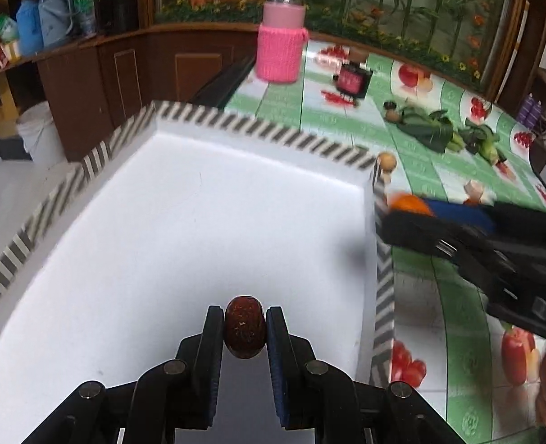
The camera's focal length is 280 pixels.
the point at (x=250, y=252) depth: 186 millimeters
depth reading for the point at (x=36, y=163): 1276 millimeters
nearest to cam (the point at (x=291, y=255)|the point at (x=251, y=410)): The point at (x=251, y=410)
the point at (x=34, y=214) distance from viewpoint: 124 millimeters
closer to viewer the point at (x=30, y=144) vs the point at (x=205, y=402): The point at (x=205, y=402)
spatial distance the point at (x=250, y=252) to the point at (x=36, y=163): 1885 millimeters
